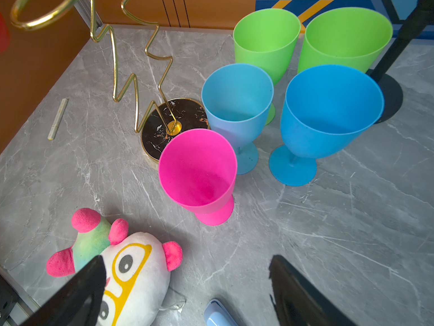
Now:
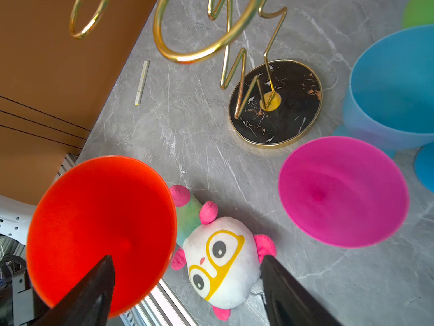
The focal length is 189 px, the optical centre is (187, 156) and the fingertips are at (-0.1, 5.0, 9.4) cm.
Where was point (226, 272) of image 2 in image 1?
[131, 286]
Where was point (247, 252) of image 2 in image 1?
[154, 260]
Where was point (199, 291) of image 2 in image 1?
[104, 322]
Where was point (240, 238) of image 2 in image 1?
[147, 247]
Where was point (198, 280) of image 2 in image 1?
[103, 309]
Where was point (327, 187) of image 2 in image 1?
[212, 183]
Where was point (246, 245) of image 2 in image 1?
[154, 253]
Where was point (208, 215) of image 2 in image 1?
[115, 232]
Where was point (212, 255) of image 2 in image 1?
[118, 272]
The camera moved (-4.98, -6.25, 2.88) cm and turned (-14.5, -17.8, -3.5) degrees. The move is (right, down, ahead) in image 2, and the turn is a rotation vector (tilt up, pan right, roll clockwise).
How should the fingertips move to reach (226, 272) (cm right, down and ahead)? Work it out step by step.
In image 1: (131, 286)
Lens distortion: small
Corrected for the turn = (131, 286) rotated by (14.5, 17.8, 3.5) degrees = (189, 220)
Shift in y = 220 − 272 = -52 px
Pixels from centre = 220 − 156 = 64 px
Depth = (focal length × move down − pixels from centre × move ahead) ÷ shift = (189 × (-6.25) − 64 × 2.88) ÷ (-52) = (-1181.25 − 184.32) ÷ (-52) = -1365.57 ÷ (-52) = 26.3 cm
Right of the camera ≈ 5.4 cm
Down from the camera ≈ 15.2 cm
Offset = (right, down, depth) − fingertips = (5.4, 15.2, 26.3) − (-0.1, 5.0, 9.4) = (5.5, 10.2, 16.9) cm
Is that point where the fingertips would close? no
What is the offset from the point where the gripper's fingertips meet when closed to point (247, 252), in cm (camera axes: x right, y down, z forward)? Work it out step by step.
In image 1: (154, 260)
Lens distortion: small
Corrected for the turn = (154, 260) rotated by (14.5, 17.8, 3.5) degrees = (210, 203)
Shift in y = 203 − 252 = -49 px
Pixels from centre = 203 − 156 = 47 px
Depth = (focal length × move down − pixels from centre × move ahead) ÷ shift = (189 × (-6.25) − 47 × 2.88) ÷ (-49) = (-1181.25 − 135.36) ÷ (-49) = -1316.61 ÷ (-49) = 26.9 cm
Right of the camera ≈ 8.6 cm
Down from the camera ≈ 12.7 cm
Offset = (right, down, depth) − fingertips = (8.6, 12.7, 26.9) − (-0.1, 5.0, 9.4) = (8.7, 7.7, 17.5) cm
Is that point where the fingertips would close? no
